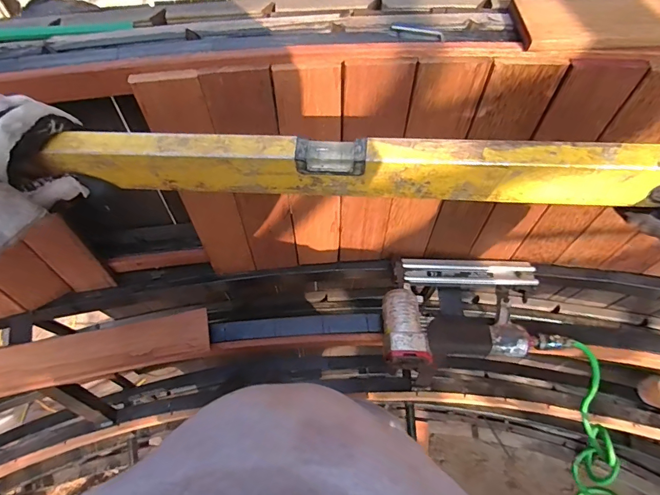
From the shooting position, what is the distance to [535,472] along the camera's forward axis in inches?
47.65

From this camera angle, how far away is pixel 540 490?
3.906 ft

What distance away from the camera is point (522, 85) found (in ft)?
1.29

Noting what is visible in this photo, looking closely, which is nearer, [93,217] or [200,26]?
[200,26]

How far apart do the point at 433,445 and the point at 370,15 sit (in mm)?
1225

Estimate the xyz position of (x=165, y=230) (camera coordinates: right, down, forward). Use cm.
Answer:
(-25.7, -2.7, 62.6)

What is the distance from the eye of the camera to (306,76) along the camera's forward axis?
380mm

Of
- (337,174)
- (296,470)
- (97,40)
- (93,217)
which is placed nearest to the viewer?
(296,470)

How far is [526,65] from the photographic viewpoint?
37.8 centimetres

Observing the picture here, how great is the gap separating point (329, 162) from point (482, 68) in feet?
0.65

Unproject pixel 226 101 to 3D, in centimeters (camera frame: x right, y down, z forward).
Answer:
(-10.2, -14.3, 39.5)

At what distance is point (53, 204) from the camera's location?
0.976 ft

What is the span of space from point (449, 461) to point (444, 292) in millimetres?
864

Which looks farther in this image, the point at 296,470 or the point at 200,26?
the point at 200,26

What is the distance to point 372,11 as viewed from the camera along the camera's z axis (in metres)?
0.40

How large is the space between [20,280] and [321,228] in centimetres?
43.6

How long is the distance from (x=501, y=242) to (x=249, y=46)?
0.44 metres

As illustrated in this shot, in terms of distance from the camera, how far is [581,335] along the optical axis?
630mm

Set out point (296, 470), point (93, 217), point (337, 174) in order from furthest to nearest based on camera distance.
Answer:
point (93, 217)
point (337, 174)
point (296, 470)

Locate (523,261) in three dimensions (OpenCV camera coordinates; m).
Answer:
(0.295, 0.021, 0.639)

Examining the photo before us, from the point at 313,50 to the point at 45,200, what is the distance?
0.857 ft

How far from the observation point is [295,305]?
32.44 inches

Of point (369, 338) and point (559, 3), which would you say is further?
point (369, 338)
